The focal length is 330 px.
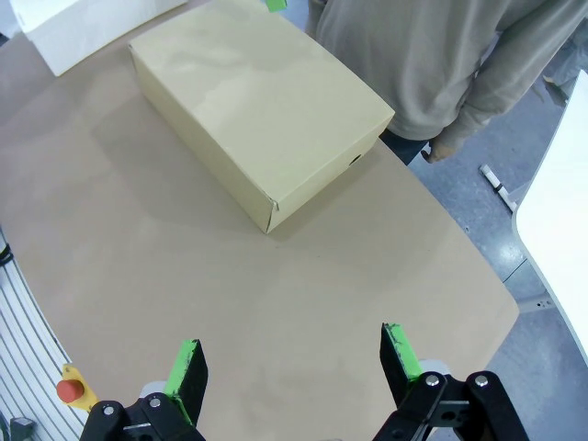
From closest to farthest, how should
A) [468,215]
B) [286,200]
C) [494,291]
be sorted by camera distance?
[286,200]
[494,291]
[468,215]

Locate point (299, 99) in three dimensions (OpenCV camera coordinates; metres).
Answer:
(0.007, -0.161, 0.397)

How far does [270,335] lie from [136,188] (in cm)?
28.8

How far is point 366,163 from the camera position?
52.4 cm

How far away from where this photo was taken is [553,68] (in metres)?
2.263

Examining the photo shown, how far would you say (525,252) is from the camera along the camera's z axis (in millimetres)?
538

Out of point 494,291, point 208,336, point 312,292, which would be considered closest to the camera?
point 208,336

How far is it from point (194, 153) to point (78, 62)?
0.353 m

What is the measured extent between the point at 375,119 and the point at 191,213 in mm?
282

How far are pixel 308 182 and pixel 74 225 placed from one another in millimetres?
352

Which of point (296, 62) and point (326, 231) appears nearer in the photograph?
point (296, 62)

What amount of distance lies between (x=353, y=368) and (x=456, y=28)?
525mm

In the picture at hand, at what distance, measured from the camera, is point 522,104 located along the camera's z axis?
1980mm

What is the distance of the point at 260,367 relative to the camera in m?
0.413

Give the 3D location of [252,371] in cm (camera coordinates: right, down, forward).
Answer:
(-5.4, 18.8, 40.9)

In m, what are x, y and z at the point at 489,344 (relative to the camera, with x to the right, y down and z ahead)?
(0.327, 0.193, 0.466)

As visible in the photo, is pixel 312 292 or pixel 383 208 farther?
pixel 383 208

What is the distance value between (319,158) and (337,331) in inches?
9.17

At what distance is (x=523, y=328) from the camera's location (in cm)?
143.8

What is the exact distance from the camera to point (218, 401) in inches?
15.38

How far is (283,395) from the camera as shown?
1.331ft

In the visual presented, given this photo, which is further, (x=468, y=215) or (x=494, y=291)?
(x=468, y=215)

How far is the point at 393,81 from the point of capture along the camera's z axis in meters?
0.554
